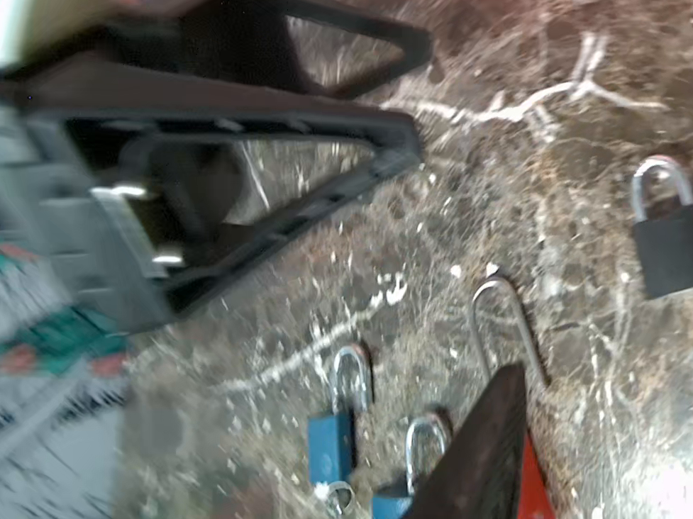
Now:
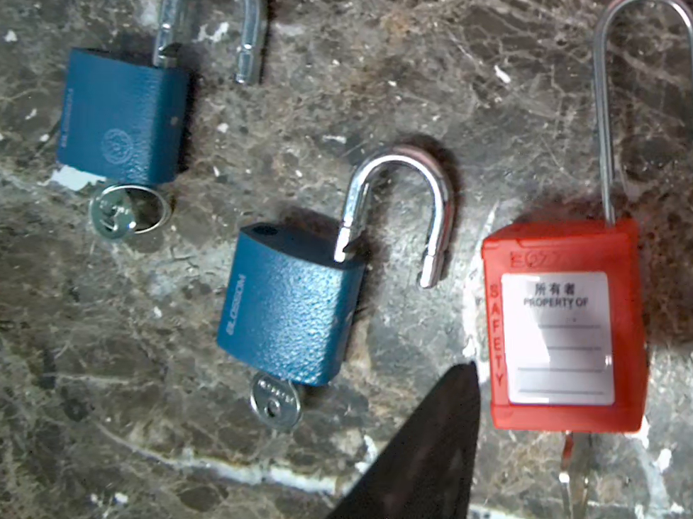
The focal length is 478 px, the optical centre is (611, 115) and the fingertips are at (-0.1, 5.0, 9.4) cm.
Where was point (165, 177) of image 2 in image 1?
[347, 473]
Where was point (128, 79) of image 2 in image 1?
[326, 426]
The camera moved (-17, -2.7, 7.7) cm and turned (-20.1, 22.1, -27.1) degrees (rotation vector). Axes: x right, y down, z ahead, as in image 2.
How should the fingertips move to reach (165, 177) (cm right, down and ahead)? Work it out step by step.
Match in image 1: (347, 473)
Lens distortion: small
Corrected for the turn = (347, 473) rotated by (20.1, -22.1, 27.1) degrees = (-43, 121)
Disparity in x = -43 − 165 = -208 px
Pixels from centre = -43 − 611 = -654 px
Depth = (focal length × move right − pixels from centre × move ahead) / disparity = (478 × (-17) − (-654) × 7.7) / (-208) = (-8126 − (-5035.8)) / (-208) = -3090.2 / (-208) = 14.9 cm
Right of the camera ≈ -14.0 cm
Down from the camera ≈ 1.8 cm
Offset = (right, down, depth) − fingertips = (-14.0, 1.8, 14.9) − (-0.1, 5.0, 9.4) = (-13.9, -3.2, 5.5) cm
Between the fingers? no
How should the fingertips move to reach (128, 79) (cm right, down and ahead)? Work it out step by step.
Match in image 1: (326, 426)
Lens distortion: small
Corrected for the turn = (326, 426) rotated by (20.1, -22.1, 27.1) degrees = (-71, 60)
Disparity in x = -71 − 128 = -199 px
Pixels from centre = -71 − 611 = -682 px
Depth = (focal length × move right − pixels from centre × move ahead) / disparity = (478 × (-17) − (-682) × 7.7) / (-199) = (-8126 − (-5251.4)) / (-199) = -2874.6 / (-199) = 14.4 cm
Right of the camera = (x − centre x) × depth / focal length = (128 − 611) × 14.4 / 478 = -14.6 cm
Down from the camera = (y − centre y) × depth / focal length = (79 − 115) × 14.4 / 478 = -1.1 cm
Offset = (right, down, depth) − fingertips = (-14.6, -1.1, 14.4) − (-0.1, 5.0, 9.4) = (-14.5, -6.1, 5.0) cm
Between the fingers? no
